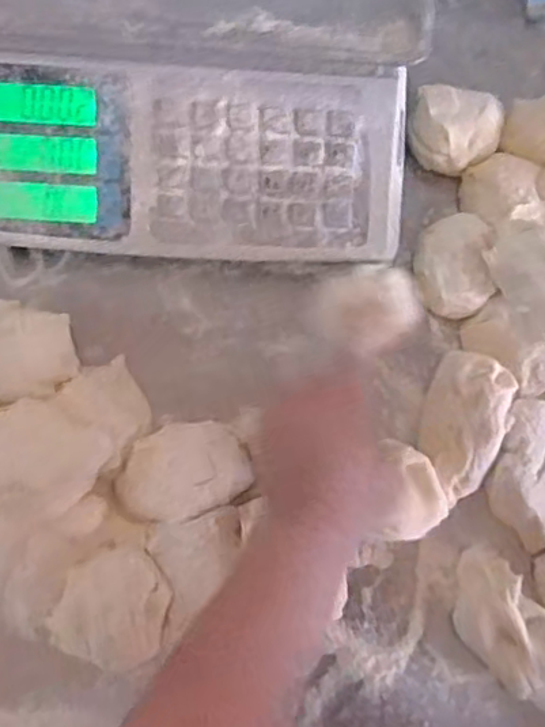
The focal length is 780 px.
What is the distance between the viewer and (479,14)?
0.576 meters

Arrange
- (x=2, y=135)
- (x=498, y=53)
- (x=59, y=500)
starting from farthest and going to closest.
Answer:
1. (x=498, y=53)
2. (x=2, y=135)
3. (x=59, y=500)

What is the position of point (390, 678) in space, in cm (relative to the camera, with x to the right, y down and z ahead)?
(7.1, 18.7, 47.6)

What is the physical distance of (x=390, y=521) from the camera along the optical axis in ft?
1.490

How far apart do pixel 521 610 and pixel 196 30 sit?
395mm

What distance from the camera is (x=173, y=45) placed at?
450mm

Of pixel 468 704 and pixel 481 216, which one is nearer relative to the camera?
pixel 468 704

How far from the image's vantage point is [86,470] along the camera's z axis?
47.0 cm

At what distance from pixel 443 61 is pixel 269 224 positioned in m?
0.194

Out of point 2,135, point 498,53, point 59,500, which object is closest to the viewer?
point 59,500

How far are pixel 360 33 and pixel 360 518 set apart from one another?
28.8 centimetres

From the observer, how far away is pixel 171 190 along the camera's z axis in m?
0.510

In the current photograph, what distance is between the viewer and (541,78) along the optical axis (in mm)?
561

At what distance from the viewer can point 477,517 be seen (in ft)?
1.617

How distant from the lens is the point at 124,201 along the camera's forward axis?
1.687ft

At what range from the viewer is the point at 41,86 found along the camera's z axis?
50.0 centimetres

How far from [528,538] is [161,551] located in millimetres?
222

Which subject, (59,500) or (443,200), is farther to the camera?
(443,200)

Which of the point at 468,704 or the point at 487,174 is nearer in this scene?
the point at 468,704

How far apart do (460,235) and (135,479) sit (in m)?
0.257

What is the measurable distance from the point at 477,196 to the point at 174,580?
1.046 ft

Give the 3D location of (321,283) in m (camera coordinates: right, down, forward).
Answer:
(0.033, -0.054, 0.517)

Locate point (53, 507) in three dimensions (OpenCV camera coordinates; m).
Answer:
(-0.122, 0.080, 0.460)
